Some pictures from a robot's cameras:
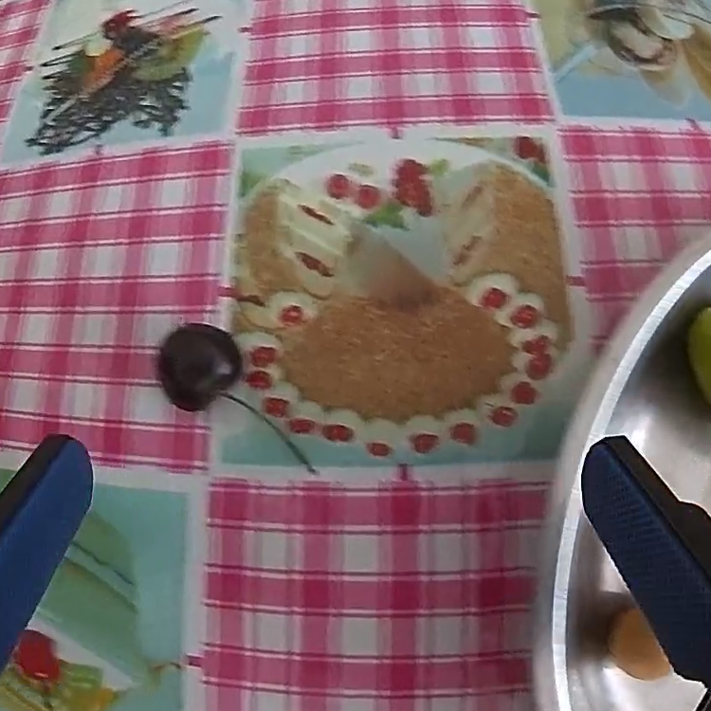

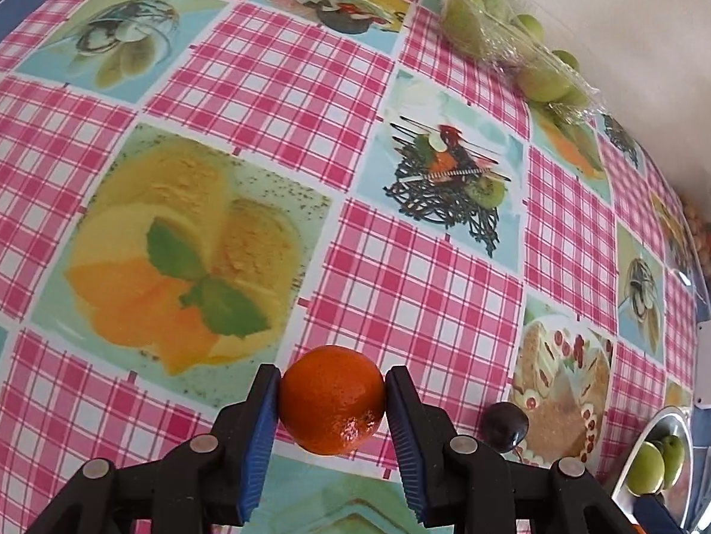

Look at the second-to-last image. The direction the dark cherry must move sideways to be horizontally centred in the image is right.
